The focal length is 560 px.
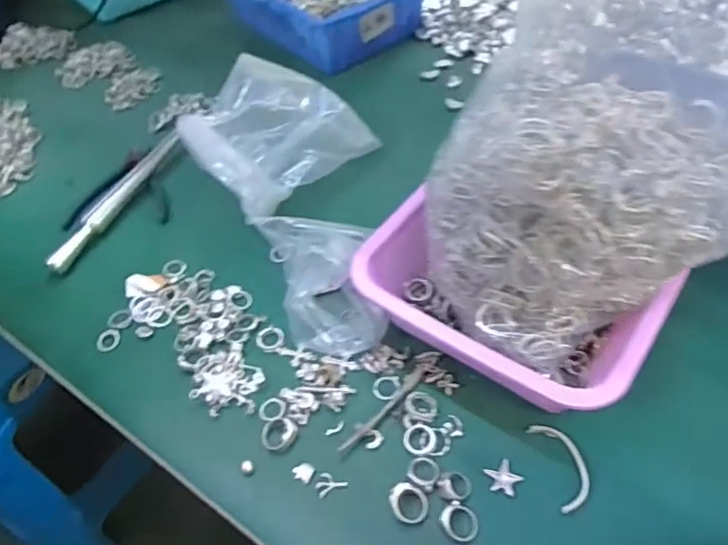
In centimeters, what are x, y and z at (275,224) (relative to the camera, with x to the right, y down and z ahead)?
(-8.3, -4.5, 52.3)

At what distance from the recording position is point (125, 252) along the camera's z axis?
583 millimetres

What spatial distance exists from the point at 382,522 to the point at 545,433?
141 mm

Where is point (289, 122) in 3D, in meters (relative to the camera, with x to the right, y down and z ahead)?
(-0.083, -0.168, 0.621)

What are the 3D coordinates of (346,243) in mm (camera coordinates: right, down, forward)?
(-15, -26, 492)

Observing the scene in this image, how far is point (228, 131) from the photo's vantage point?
0.61 metres

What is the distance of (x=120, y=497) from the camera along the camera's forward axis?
1030mm

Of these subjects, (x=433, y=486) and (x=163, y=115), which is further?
(x=163, y=115)

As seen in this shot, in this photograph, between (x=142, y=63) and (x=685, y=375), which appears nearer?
(x=685, y=375)

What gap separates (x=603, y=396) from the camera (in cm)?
36.8

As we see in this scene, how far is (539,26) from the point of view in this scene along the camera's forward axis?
769 mm

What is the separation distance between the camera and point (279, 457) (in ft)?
1.42

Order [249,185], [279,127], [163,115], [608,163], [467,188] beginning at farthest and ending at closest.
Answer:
[163,115] > [279,127] > [249,185] > [467,188] > [608,163]

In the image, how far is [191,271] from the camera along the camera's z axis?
568mm

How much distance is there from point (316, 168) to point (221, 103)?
0.12 meters

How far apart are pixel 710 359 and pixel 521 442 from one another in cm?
17.9

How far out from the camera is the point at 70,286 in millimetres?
562

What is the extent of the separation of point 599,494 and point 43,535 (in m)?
0.94

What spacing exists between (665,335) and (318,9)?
0.63 metres

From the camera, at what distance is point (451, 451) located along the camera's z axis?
0.42 m

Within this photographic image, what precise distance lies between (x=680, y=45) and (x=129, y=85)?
725mm

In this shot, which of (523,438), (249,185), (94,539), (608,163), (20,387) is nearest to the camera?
(608,163)

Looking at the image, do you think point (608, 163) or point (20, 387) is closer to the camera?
point (608, 163)
